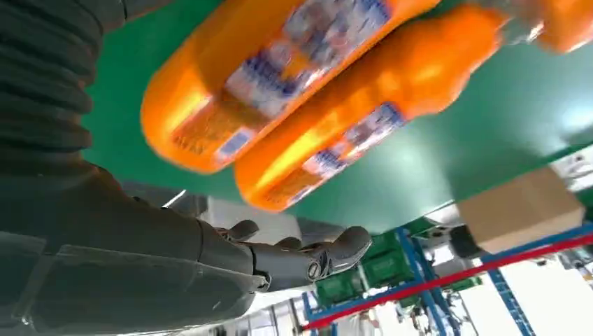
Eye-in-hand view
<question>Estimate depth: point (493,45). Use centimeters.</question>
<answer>Depth: 21.7 cm.</answer>
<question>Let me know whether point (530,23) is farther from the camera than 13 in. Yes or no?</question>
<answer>no</answer>
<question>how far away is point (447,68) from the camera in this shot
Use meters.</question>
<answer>The camera is 0.218 m from point (447,68).</answer>
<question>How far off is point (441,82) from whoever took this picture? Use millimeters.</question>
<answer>223 mm.</answer>
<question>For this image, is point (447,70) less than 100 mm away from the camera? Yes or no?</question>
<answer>no</answer>
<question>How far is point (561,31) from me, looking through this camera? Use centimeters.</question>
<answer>About 20.3 cm.</answer>
